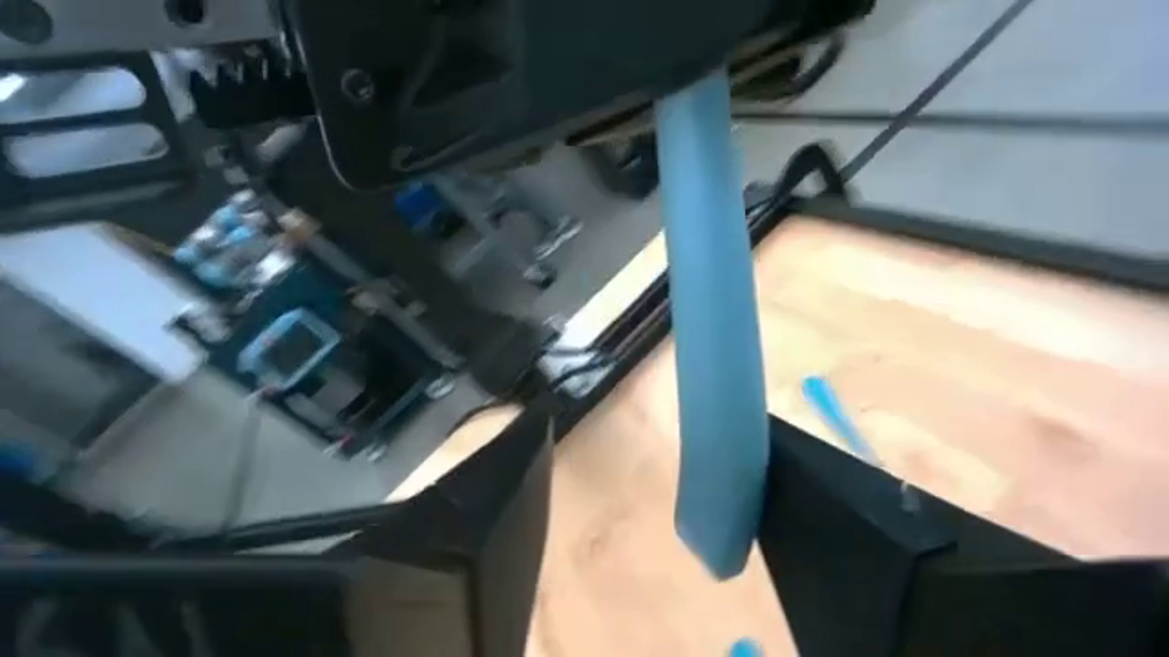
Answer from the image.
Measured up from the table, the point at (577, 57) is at 39 centimeters.
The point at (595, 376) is 2 centimeters above the table.
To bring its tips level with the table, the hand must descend 33 centimeters.
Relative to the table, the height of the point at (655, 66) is 39 centimeters.
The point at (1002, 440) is 0 centimeters above the table.
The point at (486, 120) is 39 centimeters above the table.
